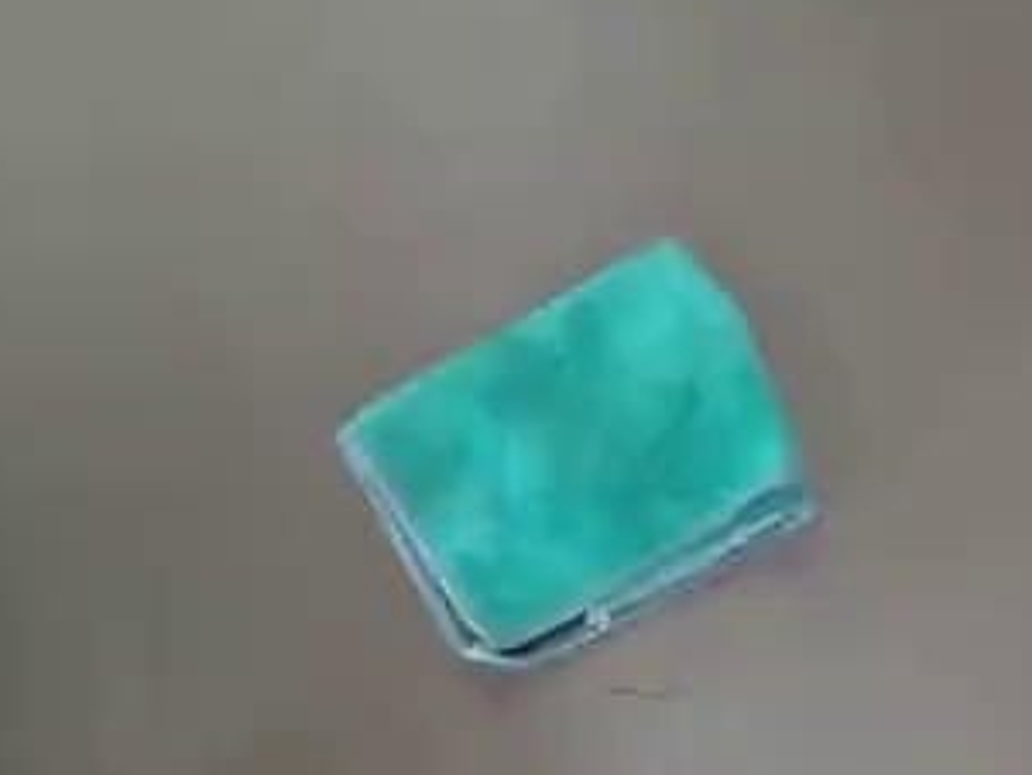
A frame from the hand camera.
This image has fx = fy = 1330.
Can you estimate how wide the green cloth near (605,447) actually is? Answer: ~14.8 cm
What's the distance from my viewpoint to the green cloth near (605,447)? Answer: ~48.5 cm
